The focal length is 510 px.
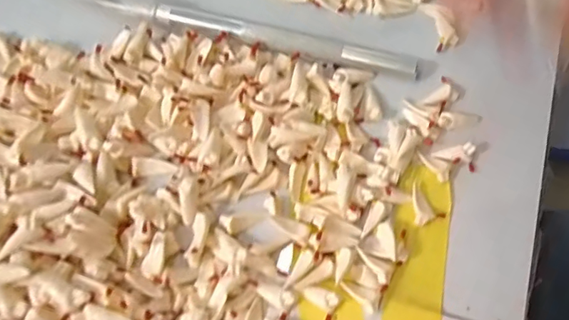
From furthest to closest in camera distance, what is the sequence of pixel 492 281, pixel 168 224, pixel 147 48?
pixel 147 48
pixel 168 224
pixel 492 281

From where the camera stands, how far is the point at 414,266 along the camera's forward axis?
0.558ft

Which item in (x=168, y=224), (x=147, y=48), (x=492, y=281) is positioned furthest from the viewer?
(x=147, y=48)

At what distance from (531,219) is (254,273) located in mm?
100

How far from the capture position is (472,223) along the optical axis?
0.569ft

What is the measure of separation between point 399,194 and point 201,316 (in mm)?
77

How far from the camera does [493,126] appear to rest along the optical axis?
18.5 cm

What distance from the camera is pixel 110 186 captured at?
7.59 inches

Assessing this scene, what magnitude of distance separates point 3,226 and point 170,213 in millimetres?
50

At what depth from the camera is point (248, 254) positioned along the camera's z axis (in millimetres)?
175

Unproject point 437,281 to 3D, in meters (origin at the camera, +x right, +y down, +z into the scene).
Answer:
(0.052, 0.042, 0.167)

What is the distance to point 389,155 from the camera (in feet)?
0.602

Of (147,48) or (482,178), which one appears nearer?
(482,178)

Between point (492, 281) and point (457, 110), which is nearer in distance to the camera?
point (492, 281)

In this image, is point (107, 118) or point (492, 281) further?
point (107, 118)

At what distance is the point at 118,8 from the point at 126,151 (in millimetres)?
60

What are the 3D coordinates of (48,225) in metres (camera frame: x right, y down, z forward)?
(-0.073, 0.022, 0.185)

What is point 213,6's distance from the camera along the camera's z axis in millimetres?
227

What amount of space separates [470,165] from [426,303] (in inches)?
2.13

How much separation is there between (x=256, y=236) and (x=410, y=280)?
0.183 feet

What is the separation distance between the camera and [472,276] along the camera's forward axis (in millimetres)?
166

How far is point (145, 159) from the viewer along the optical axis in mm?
199

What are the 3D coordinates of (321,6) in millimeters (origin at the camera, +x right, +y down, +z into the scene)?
(17, -62, 217)
